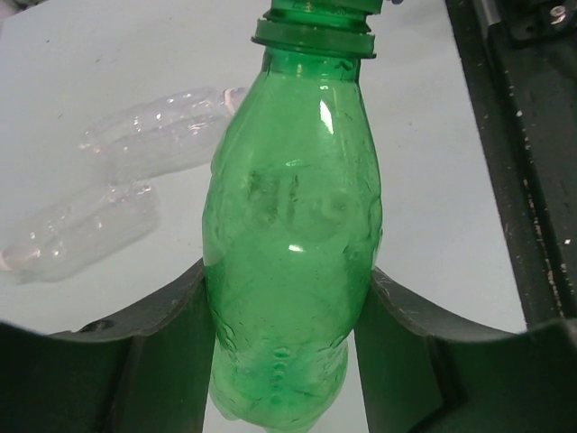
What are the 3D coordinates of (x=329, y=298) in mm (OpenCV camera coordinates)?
(11, 23, 103)

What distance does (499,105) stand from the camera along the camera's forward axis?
0.32 metres

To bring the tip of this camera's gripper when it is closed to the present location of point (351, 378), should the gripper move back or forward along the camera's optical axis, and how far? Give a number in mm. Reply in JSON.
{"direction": "forward", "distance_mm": 142}

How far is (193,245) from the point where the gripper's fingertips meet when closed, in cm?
24.8

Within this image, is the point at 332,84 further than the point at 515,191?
No

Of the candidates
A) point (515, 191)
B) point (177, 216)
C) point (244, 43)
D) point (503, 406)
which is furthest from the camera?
point (244, 43)

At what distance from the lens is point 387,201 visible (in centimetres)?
32.2

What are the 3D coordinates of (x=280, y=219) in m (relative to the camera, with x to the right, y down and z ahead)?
(-0.003, 0.000, 0.090)

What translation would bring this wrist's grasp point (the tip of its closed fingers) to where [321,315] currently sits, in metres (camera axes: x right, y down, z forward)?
(0.011, 0.011, -0.045)

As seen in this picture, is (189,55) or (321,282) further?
(189,55)

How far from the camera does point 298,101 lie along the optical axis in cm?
8.6

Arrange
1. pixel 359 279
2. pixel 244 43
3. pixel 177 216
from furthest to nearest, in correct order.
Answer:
pixel 244 43 → pixel 177 216 → pixel 359 279

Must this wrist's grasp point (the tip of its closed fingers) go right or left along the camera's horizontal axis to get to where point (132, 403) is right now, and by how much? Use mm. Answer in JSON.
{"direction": "left", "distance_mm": 27}

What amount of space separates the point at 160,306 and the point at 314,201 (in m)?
0.05

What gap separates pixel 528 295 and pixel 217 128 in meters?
0.33

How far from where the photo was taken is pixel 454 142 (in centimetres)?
31.7

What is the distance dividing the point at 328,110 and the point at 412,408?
0.07 m

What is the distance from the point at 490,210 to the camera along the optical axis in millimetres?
293

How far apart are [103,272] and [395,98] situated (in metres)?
0.37

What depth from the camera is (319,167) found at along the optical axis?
88 millimetres

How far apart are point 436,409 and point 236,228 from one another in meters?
0.06

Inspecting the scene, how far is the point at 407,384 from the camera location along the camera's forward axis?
74 millimetres

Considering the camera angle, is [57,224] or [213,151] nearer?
[213,151]

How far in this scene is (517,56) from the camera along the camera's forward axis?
316 mm

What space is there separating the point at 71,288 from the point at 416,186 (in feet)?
1.31

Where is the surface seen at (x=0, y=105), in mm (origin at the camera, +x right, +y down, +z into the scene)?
(-465, -181, 558)

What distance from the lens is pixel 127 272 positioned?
1.288ft
